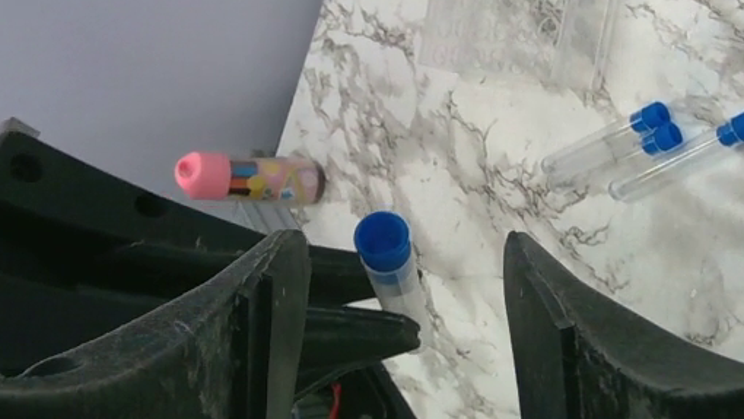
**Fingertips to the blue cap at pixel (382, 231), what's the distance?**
About 0.7 centimetres.

